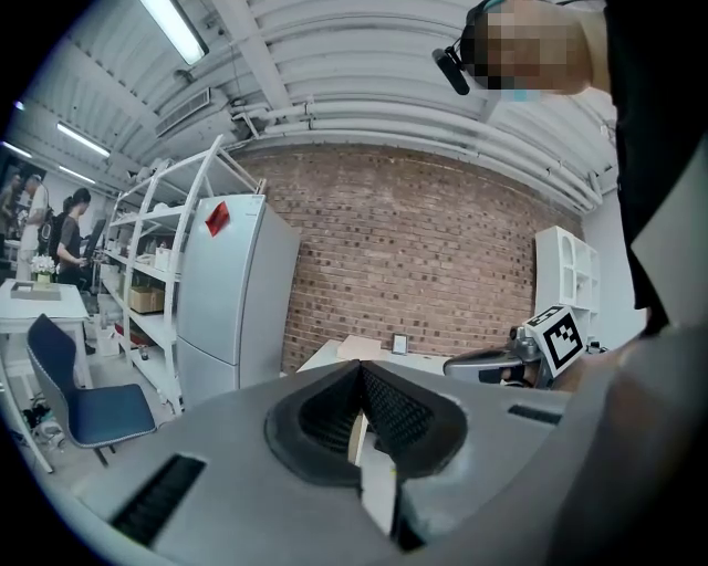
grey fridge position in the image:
(235, 293)
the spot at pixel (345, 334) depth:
1224 mm
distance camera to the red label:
697 mm
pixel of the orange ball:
not in view
